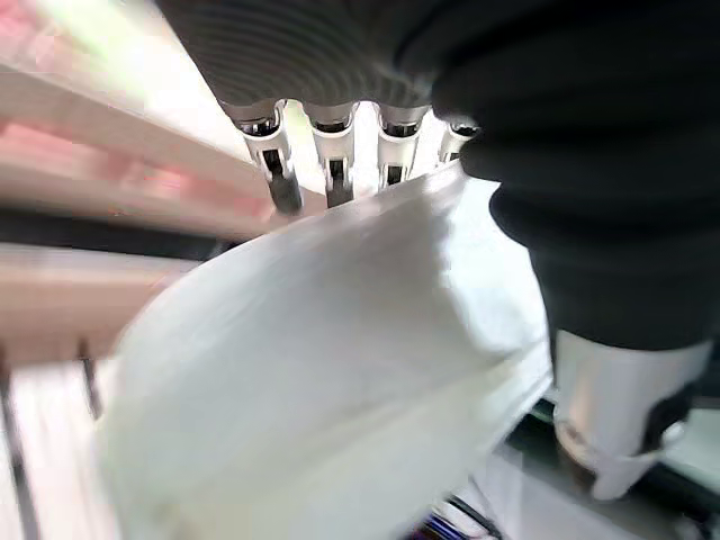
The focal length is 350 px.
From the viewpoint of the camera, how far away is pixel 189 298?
0.112 metres

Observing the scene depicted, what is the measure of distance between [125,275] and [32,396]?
0.152 m

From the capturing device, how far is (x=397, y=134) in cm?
12.1

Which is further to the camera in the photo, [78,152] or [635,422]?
[78,152]

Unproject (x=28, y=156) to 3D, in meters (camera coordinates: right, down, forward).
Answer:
(-0.279, -0.110, 0.288)

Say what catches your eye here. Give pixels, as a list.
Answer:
- cabbage (338, 372)

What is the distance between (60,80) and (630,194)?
14.54 inches

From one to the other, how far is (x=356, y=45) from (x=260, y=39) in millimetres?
18

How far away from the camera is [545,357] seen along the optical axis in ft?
0.381

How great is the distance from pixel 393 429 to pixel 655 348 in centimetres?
6.9

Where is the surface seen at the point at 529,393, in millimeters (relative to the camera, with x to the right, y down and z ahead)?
(51, 32, 112)

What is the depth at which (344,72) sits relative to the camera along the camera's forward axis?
0.070 meters

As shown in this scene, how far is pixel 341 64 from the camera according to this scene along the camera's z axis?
0.067 m

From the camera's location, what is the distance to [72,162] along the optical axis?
1.026 ft

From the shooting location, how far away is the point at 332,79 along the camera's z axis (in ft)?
0.240

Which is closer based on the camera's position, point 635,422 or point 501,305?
point 635,422

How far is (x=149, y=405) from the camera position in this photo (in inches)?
3.97

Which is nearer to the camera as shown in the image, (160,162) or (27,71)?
(27,71)
